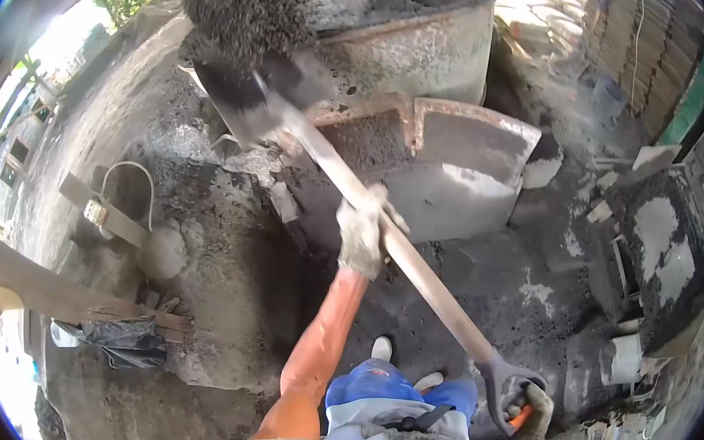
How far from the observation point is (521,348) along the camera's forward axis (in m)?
1.104

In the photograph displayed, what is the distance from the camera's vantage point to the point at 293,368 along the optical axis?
33.4 centimetres

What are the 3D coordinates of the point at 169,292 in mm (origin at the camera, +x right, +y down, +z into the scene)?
(-694, 283, 799)

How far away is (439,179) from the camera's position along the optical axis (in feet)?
3.449

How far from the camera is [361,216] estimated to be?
372mm

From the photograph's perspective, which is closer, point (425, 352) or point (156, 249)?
point (156, 249)

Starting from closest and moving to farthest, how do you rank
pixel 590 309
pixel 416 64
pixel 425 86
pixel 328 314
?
pixel 328 314 → pixel 416 64 → pixel 425 86 → pixel 590 309

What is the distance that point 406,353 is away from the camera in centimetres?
123.4

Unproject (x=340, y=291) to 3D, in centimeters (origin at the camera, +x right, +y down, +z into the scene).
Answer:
(-1.6, 10.2, 36.6)

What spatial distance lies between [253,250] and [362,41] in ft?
3.138

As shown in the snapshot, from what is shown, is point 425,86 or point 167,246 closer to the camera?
point 425,86

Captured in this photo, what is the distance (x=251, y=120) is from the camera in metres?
0.466

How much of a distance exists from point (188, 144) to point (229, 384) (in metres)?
0.958

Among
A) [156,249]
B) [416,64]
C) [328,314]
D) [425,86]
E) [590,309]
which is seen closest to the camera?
[328,314]

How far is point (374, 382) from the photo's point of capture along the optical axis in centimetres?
61.7

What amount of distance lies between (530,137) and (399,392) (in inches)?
31.66

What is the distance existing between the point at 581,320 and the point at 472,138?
134.9 centimetres

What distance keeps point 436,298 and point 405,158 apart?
0.749 meters

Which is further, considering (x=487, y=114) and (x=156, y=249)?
(x=156, y=249)

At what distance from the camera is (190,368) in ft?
2.384

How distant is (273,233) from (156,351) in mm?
804

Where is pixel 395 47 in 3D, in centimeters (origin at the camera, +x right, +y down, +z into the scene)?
(11.3, -44.4, 56.5)

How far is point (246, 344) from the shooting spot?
92.1cm
